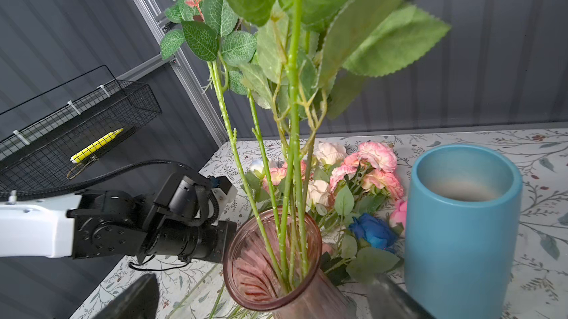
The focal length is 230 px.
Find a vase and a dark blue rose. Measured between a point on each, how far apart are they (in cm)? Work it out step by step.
Vase: at (320, 317), depth ≈ 23.6 cm
Dark blue rose: at (372, 230), depth ≈ 35.0 cm
Gap across the image ≈ 12.0 cm
Depth gap = 35.0 − 23.6 = 11.4 cm
Total distance = √(gap across the image² + depth gap²) = √(12.0² + 11.4²) = 16.6 cm
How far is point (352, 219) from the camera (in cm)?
40.5
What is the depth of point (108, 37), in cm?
70.4
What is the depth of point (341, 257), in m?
0.369
